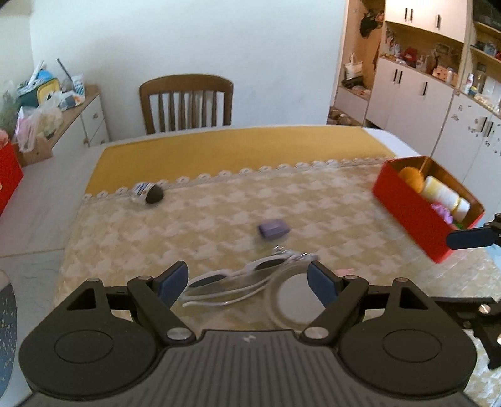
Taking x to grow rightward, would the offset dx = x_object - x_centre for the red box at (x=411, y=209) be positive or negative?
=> positive
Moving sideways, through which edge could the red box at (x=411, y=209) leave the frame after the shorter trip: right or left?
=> right
